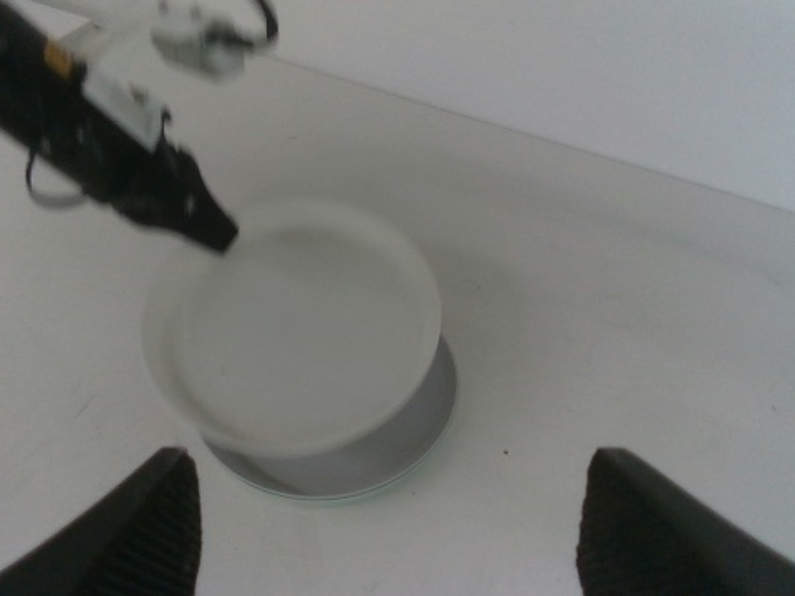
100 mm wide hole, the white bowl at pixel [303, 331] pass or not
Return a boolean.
False
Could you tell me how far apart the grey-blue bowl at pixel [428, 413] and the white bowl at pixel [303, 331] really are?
Around 104 mm.
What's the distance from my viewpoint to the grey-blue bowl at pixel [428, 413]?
Around 516 mm.
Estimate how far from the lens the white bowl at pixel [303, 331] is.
Around 492 mm.
